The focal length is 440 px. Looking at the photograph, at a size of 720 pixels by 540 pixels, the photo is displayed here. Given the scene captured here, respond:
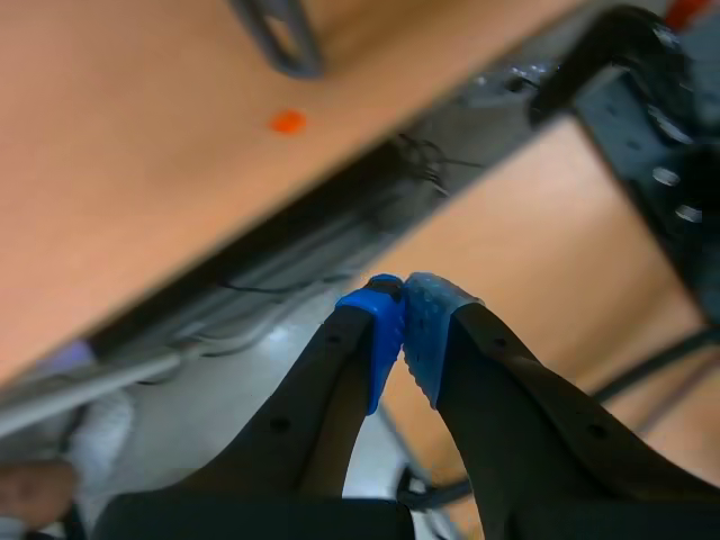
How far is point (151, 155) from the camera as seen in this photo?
0.388 m

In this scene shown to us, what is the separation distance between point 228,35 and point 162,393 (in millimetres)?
1008

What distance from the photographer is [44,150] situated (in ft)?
1.288

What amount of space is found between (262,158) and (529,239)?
23.0cm

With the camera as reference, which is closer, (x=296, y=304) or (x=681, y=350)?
(x=681, y=350)

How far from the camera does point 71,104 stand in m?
0.389

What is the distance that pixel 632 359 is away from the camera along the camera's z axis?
32.9 cm

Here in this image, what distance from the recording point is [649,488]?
0.056 m

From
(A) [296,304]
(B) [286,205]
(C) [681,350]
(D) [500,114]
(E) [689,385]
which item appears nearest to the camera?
(C) [681,350]

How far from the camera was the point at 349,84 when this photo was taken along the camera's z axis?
0.373 m

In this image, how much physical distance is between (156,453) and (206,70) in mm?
1087

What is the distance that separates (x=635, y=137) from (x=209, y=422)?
3.650 ft

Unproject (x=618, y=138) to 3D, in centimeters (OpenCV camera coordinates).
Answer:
(18.5, -10.2, 31.9)

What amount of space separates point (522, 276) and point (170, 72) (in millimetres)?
342

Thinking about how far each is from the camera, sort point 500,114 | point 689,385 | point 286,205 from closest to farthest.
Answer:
point 689,385 → point 286,205 → point 500,114

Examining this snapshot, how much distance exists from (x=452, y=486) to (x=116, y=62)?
17.70 inches

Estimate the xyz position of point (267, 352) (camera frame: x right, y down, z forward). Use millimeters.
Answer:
(-242, 185, 1107)

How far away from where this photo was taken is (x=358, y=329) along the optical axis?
97 millimetres

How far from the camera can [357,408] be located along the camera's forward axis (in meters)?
0.098

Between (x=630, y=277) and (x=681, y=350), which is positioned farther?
(x=630, y=277)

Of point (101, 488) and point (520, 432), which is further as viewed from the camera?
point (101, 488)

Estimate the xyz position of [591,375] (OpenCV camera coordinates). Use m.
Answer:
(0.172, 0.073, 0.333)

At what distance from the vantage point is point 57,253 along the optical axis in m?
0.396
